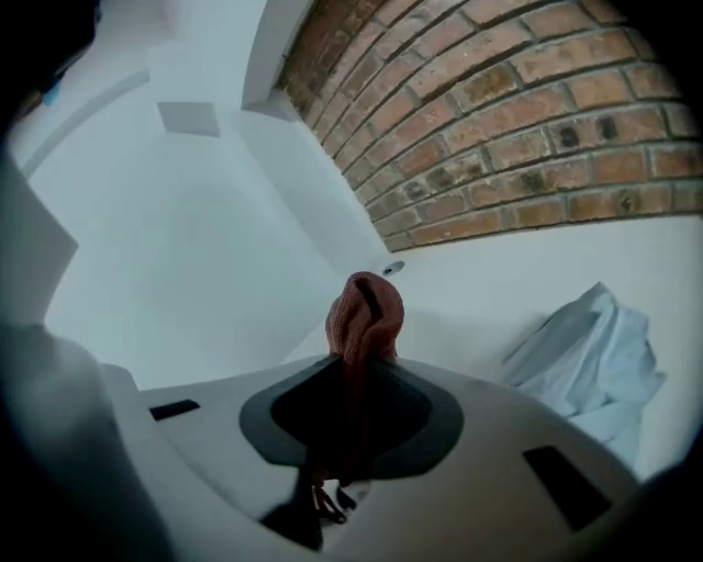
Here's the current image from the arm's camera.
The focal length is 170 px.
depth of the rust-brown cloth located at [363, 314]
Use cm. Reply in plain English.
The distance from the camera to the rust-brown cloth located at [363, 314] comes out to 10.4 cm.
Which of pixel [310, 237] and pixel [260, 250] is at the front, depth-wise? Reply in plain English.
Between pixel [260, 250] and pixel [310, 237], the nearer to the camera turns out to be pixel [260, 250].
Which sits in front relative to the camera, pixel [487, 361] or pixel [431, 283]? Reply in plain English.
Between pixel [487, 361] and pixel [431, 283], the lens is nearest to pixel [487, 361].
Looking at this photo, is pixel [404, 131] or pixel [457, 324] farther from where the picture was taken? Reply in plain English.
Seen from the camera, of pixel [404, 131] and pixel [457, 324] the further one is pixel [404, 131].
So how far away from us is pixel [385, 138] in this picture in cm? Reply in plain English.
Seen from the camera, pixel [385, 138] lies at a depth of 31.7 cm.
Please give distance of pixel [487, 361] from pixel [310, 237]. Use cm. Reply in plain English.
Taking depth into account, pixel [487, 361] and pixel [310, 237] are 44.5 cm apart.
